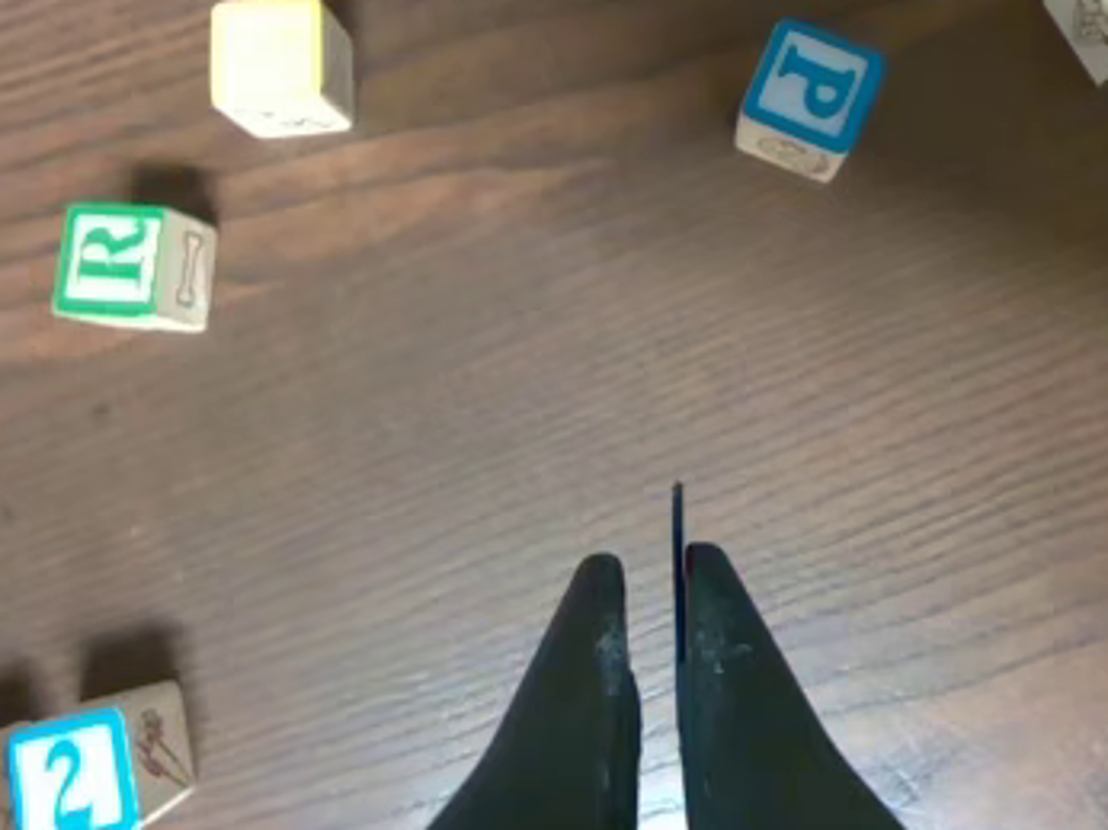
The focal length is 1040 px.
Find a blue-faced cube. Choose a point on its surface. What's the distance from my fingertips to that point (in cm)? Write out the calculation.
Where the fingertips would meet: at (632, 649), depth ≈ 9.5 cm
Blue-faced cube: at (72, 754), depth ≈ 24.9 cm
Ahead = object depth - fingertip depth = 24.9 - 9.5 = 15.4 cm
Right of the fingertips ≈ -13.6 cm
Down from the fingertips ≈ 8.3 cm
Straight-line distance = sqrt(ahead^2 + right^2 + down^2) = sqrt(15.4^2 + (-13.6)^2 + 8.3^2) = 22.2 cm
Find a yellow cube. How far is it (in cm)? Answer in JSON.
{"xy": [277, 36], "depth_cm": 27.9}
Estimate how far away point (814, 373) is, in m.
0.288
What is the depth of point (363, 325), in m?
0.295
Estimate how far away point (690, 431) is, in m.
0.287
